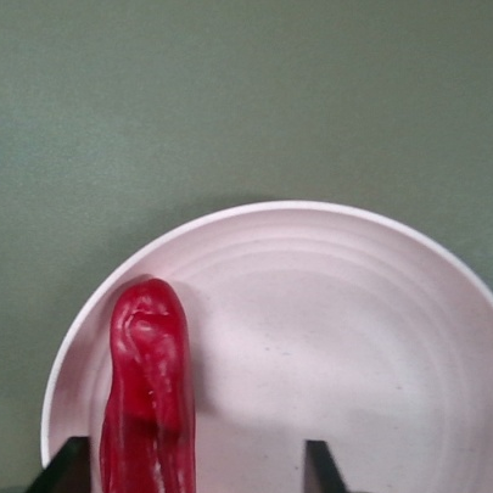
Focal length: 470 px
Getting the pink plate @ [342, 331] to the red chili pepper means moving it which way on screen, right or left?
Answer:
left
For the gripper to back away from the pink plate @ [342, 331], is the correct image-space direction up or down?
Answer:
down
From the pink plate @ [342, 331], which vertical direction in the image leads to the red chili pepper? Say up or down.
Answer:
down
